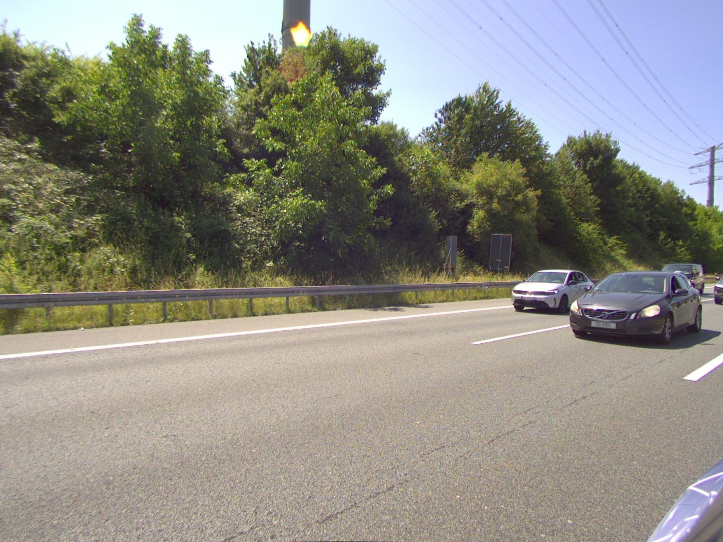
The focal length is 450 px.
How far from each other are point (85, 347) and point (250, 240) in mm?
11760

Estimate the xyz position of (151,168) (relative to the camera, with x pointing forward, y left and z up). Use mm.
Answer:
(18278, 8749, 4101)

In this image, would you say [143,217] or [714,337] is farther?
[143,217]

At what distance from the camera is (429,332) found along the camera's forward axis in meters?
10.2

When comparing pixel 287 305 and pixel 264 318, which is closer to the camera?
pixel 264 318

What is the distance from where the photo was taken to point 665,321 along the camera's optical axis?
8943 millimetres

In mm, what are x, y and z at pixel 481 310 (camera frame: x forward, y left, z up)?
(15531, -4088, -1307)

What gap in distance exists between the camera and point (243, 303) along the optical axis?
14.0 m

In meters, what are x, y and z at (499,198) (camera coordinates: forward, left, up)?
(30.32, -9.20, 4.65)

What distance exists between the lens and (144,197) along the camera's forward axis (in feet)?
59.5

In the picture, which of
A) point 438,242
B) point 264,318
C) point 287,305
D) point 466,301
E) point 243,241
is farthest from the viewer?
point 438,242

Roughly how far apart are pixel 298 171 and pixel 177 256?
20.7 feet

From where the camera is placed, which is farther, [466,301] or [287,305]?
[466,301]

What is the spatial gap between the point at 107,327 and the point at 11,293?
2.29m

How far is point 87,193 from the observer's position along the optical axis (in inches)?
625

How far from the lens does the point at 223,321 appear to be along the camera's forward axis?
11.7 metres

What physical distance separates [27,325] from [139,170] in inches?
366

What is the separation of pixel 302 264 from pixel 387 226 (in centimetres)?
761

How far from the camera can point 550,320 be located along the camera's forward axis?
41.8 ft

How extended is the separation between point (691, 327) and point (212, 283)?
13.7 metres

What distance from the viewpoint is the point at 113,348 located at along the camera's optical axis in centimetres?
768

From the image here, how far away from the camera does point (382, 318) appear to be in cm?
1283

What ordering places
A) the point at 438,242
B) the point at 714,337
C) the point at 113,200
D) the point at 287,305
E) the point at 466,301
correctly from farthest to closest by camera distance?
the point at 438,242 > the point at 466,301 > the point at 113,200 > the point at 287,305 > the point at 714,337
